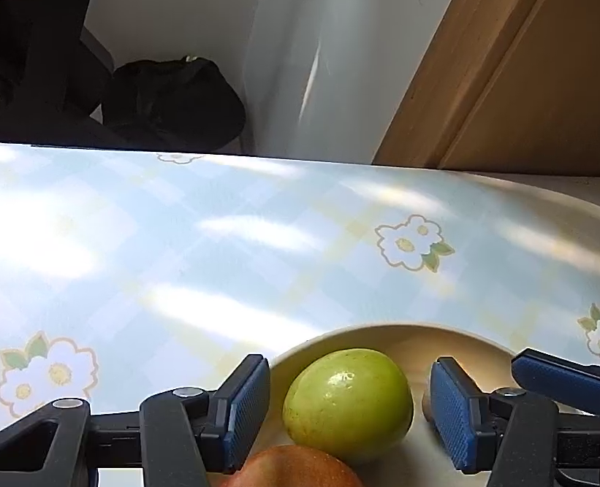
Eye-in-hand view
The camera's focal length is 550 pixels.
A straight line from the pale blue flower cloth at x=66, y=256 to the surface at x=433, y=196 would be twenty-one centimetres long.
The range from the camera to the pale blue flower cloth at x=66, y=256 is twenty-four centimetres.
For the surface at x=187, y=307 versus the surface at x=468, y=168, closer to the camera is the surface at x=187, y=307.
